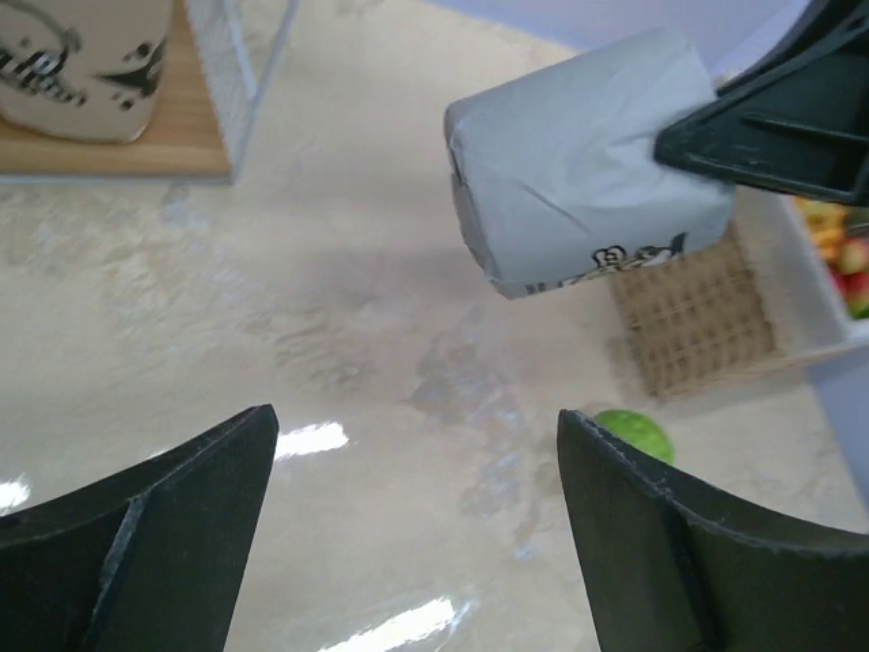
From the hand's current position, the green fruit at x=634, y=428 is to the right.
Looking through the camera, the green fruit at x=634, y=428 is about 415mm away.
